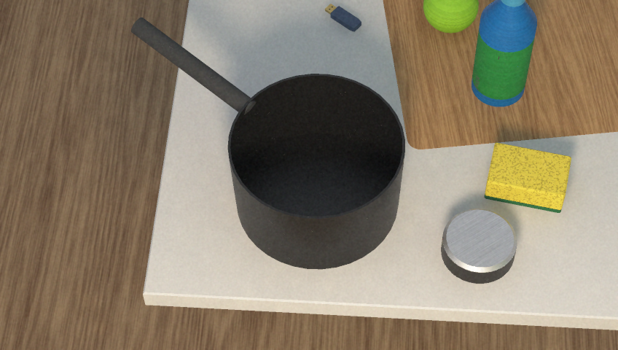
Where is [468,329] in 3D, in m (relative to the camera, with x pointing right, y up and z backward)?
(0.264, -0.257, -2.197)

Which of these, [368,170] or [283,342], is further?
[283,342]

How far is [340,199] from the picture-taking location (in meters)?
1.58

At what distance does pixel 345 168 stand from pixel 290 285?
0.566 ft

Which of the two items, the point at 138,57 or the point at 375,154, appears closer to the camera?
the point at 375,154

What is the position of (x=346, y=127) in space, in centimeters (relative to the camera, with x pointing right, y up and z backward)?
(4.6, 5.8, -161.2)

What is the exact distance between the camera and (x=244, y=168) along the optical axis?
62.69 inches

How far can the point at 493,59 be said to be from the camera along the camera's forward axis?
5.203 feet

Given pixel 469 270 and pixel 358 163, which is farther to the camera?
pixel 358 163

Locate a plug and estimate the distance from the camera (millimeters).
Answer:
(343, 17), 1730 millimeters

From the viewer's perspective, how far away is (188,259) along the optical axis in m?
1.54

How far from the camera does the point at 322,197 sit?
1.58 m

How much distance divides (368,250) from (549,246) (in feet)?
0.69

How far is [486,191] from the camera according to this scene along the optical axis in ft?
5.14

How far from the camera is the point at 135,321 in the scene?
2216 mm

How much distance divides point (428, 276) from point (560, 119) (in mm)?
283

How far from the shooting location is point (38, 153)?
7.909 ft

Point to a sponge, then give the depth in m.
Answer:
[527,177], 1.553 m

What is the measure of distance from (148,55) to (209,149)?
3.107 feet
